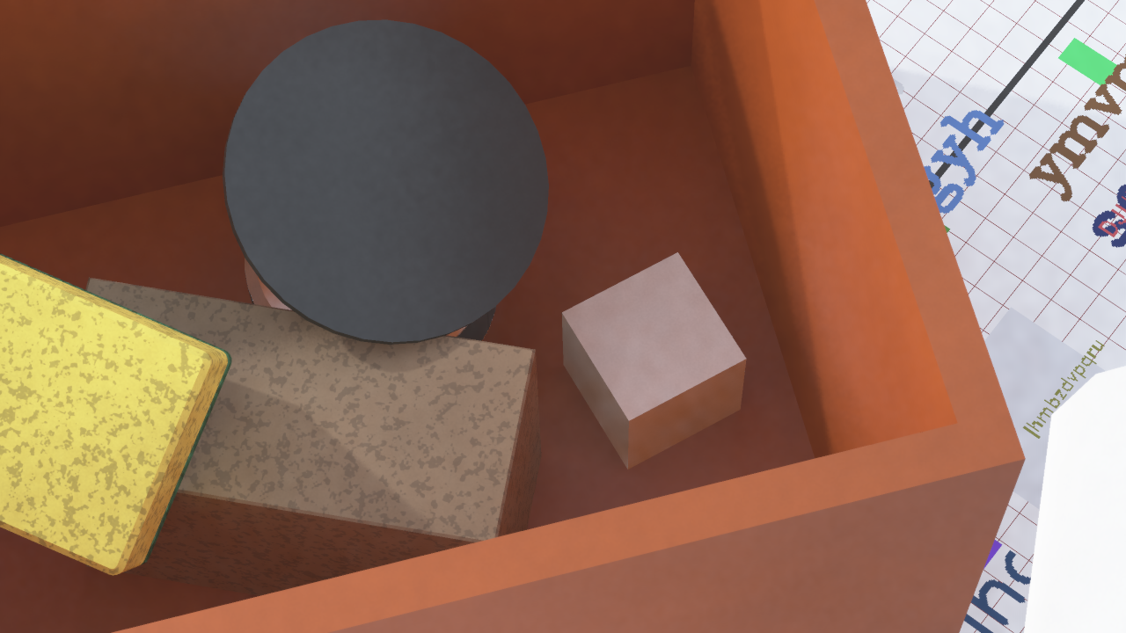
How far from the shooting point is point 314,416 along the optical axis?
86.2 cm

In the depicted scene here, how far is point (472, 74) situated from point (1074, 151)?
9.46 inches

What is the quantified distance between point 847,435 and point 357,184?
0.563 feet

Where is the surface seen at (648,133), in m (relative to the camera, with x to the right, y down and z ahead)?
(0.030, -0.065, 1.005)

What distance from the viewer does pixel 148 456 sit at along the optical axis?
2.678ft

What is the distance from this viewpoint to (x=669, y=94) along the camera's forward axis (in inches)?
39.80

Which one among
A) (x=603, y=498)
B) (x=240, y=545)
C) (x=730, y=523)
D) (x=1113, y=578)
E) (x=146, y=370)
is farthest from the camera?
(x=603, y=498)

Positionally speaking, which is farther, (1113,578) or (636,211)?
(636,211)

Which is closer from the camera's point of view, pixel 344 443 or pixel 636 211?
pixel 344 443

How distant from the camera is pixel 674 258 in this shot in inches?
36.85

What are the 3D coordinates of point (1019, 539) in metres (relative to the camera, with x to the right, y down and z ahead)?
(0.152, 0.075, 0.944)

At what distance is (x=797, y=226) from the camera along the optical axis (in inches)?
34.76

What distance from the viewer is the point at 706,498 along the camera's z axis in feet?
2.355

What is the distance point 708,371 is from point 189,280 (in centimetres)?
19.1

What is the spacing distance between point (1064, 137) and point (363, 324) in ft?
0.940

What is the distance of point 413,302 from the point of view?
86.8cm

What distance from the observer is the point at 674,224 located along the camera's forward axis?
3.248 feet
